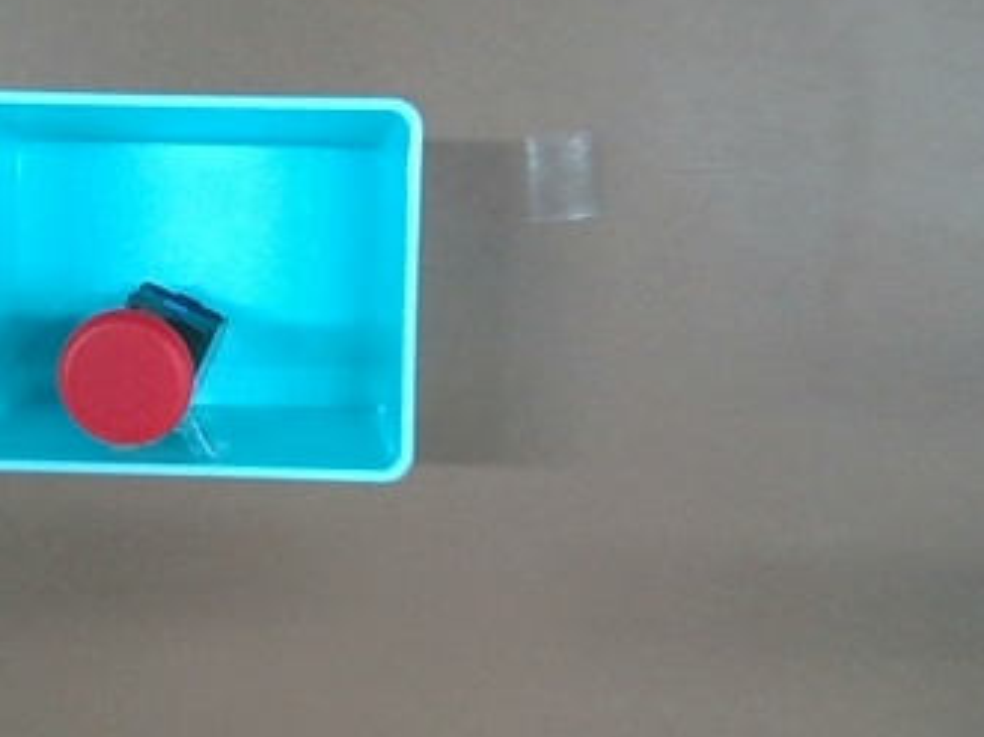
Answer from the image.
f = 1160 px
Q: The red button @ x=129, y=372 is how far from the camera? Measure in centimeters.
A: about 32.1 cm
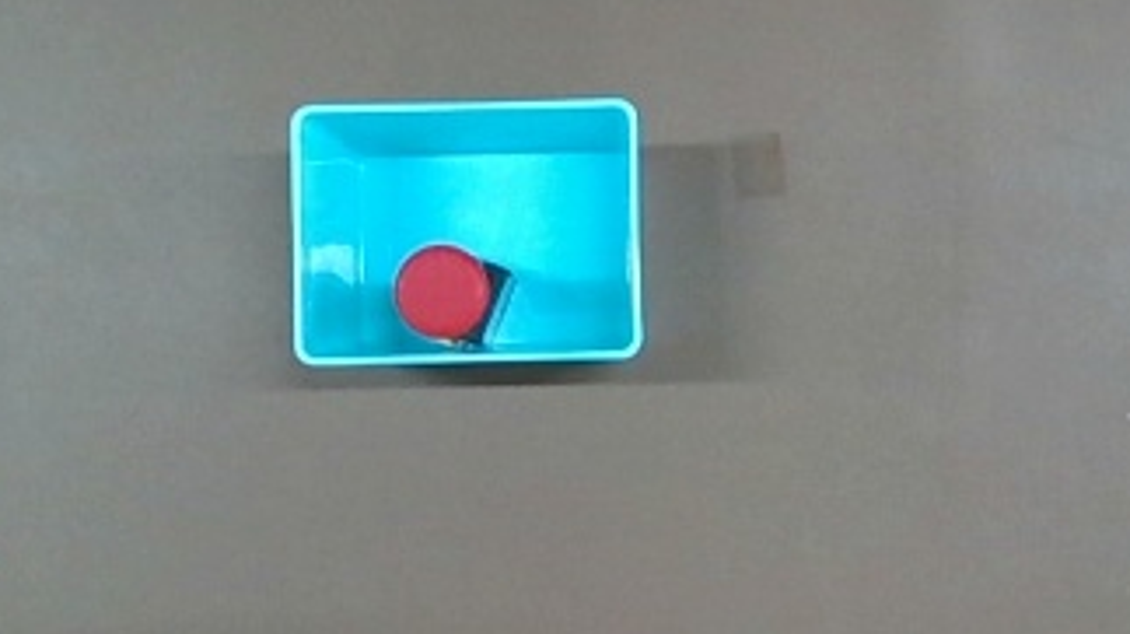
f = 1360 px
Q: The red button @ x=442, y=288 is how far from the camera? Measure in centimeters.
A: about 55.1 cm
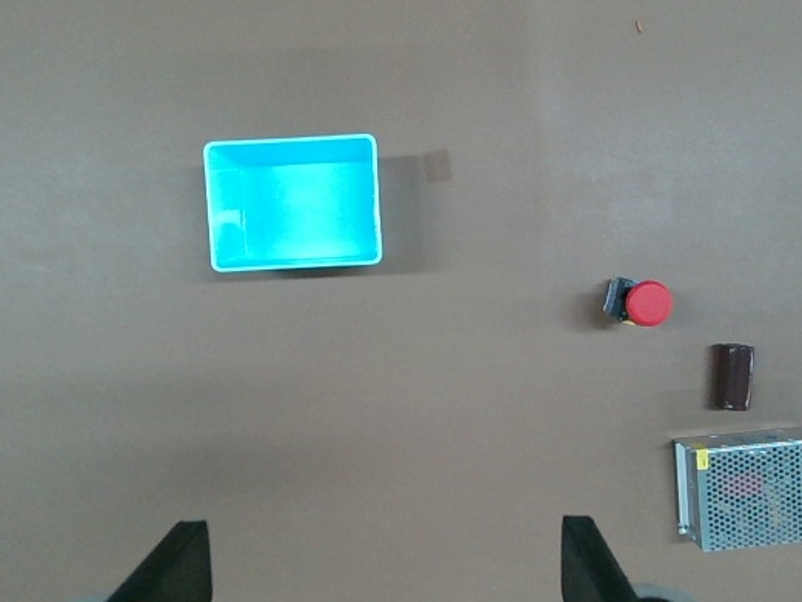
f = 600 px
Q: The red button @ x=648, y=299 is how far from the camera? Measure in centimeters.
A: about 49.8 cm
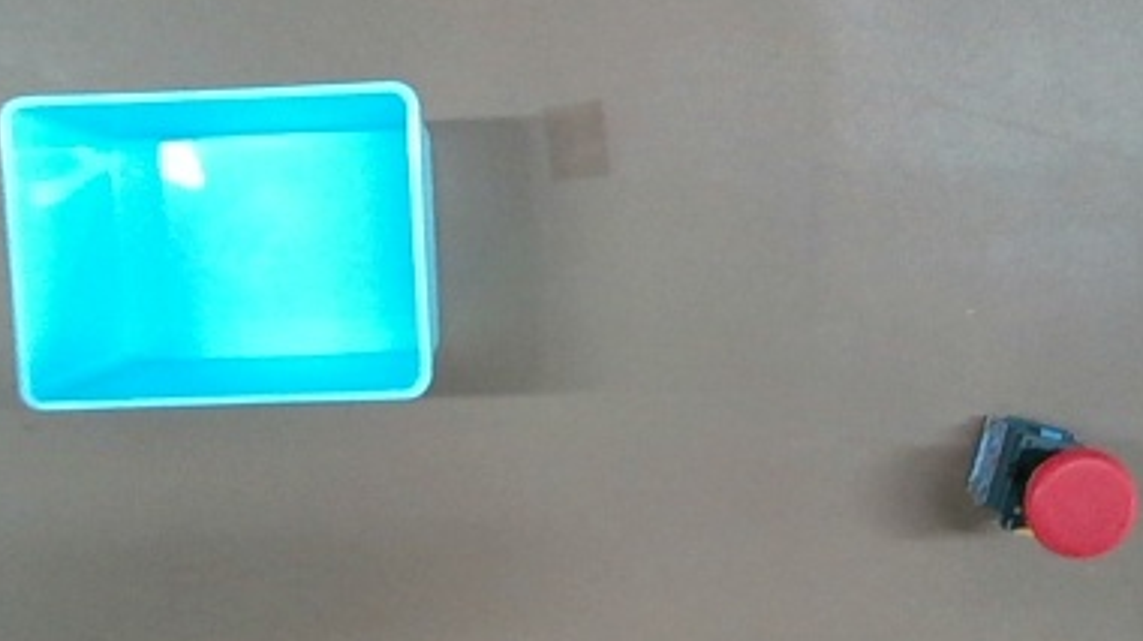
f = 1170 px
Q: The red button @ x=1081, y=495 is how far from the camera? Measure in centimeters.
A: about 39.6 cm
